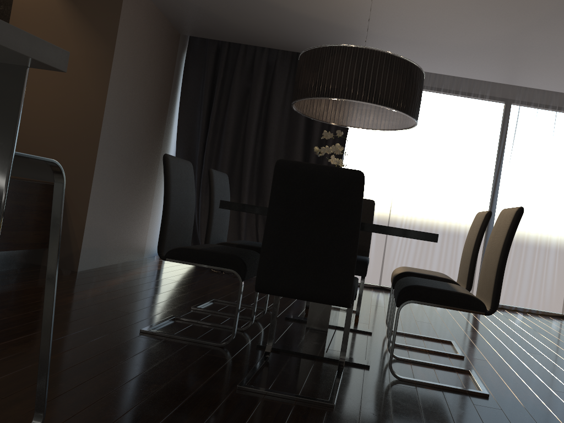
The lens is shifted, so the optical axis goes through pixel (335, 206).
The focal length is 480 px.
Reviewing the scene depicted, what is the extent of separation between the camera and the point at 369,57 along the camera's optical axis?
2673 mm

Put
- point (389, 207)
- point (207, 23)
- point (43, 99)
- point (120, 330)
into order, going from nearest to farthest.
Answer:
point (120, 330) → point (43, 99) → point (207, 23) → point (389, 207)

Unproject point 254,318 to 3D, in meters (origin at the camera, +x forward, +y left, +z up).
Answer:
(2.92, 0.49, -0.67)

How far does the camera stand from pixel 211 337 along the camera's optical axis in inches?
105

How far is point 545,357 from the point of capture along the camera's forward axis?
11.5 feet

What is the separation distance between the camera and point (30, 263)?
12.6ft

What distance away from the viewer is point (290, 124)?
561 centimetres

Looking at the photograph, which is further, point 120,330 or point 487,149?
point 487,149

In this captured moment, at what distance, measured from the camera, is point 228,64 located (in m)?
5.64

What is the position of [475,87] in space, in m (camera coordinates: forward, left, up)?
(5.77, -1.67, 1.42)

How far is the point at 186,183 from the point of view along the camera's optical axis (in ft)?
9.28

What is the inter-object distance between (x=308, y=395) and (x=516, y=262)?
4.33 metres

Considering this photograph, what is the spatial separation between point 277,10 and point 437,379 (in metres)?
3.35

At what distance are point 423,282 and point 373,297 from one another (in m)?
2.53

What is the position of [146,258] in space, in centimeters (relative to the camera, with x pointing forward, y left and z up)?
(536, 209, -57)

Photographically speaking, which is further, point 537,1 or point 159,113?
point 159,113

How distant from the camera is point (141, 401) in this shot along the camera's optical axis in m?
1.75

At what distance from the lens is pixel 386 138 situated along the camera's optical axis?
5.79 meters

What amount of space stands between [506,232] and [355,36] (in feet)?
9.36

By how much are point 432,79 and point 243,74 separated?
7.36ft

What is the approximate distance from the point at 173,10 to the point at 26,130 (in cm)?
174

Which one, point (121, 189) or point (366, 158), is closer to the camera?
point (121, 189)

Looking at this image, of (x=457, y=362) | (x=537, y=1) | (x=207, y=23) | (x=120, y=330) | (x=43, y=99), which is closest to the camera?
(x=120, y=330)
